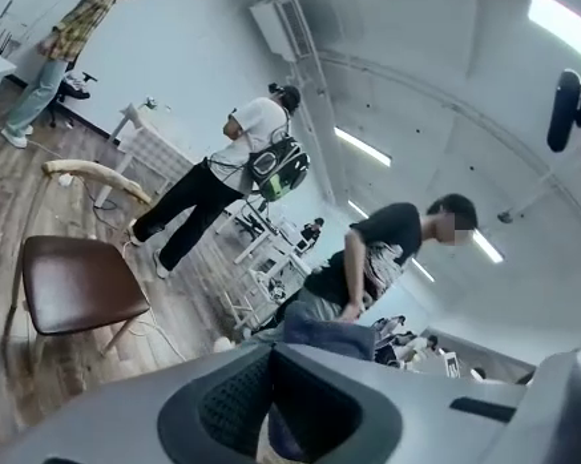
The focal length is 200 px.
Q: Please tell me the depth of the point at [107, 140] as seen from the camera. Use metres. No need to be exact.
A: Looks like 2.1 m.
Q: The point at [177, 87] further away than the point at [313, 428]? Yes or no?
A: yes
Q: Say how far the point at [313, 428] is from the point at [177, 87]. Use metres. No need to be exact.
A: Best guess: 3.6 m.
